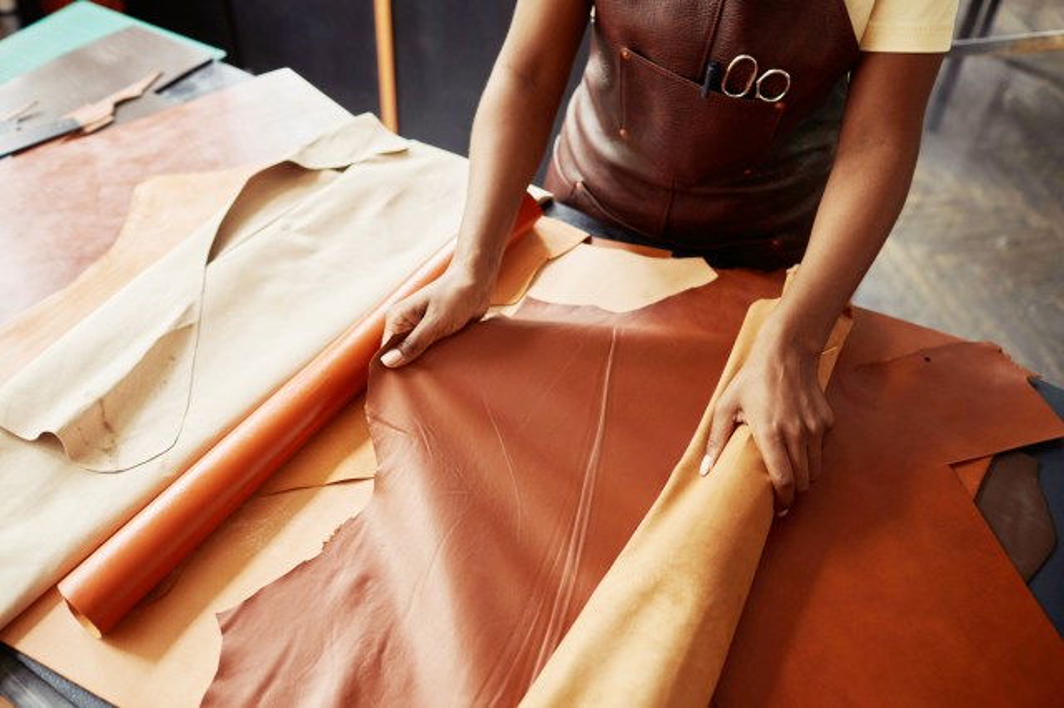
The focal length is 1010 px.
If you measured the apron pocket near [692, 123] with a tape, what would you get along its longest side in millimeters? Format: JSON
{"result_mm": 164}
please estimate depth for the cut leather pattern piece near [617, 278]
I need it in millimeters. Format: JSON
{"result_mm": 1090}
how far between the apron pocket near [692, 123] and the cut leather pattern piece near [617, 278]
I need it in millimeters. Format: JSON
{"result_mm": 180}
